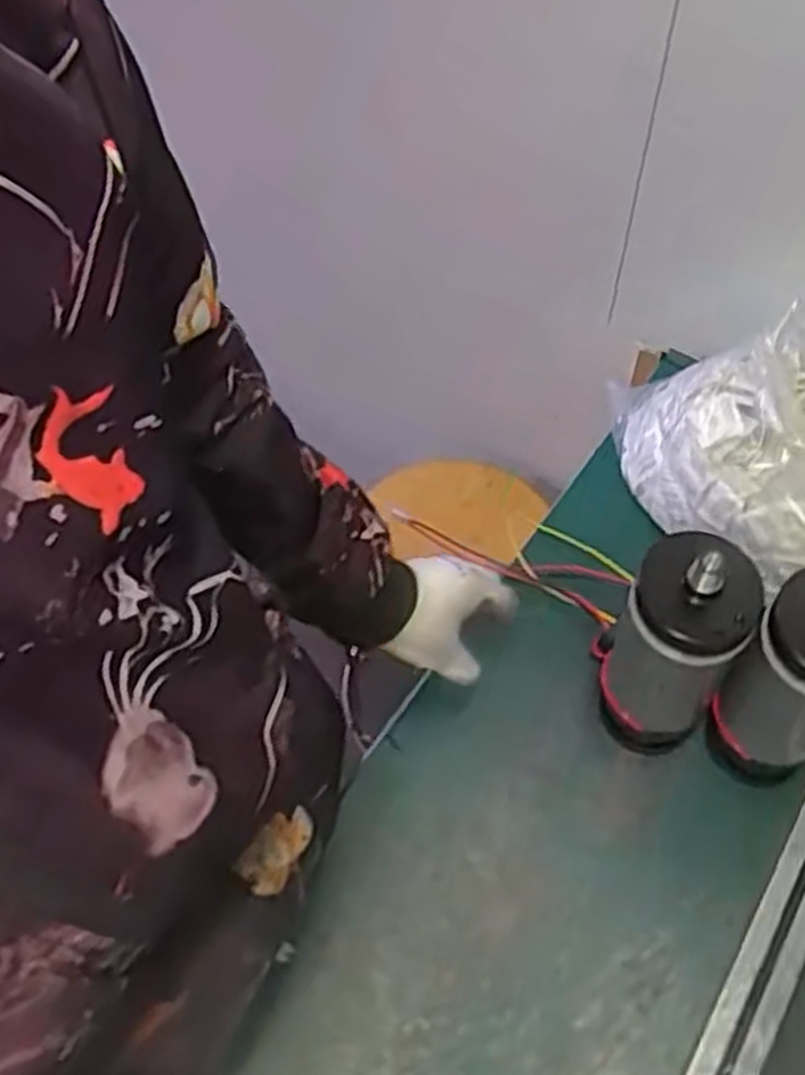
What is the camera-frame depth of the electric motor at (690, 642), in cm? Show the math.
Edge pixels: (727, 542), (620, 741)
Actual size parallel to the image plane ~ 16.2 cm
Apparent size = sqrt((727 - 620)**2 + (741 - 542)**2) = 226 px
Focal length ~ 910 px
Depth = focal length * actual size / apparent size = 910 * 16.2 / 226 = 65.2 cm
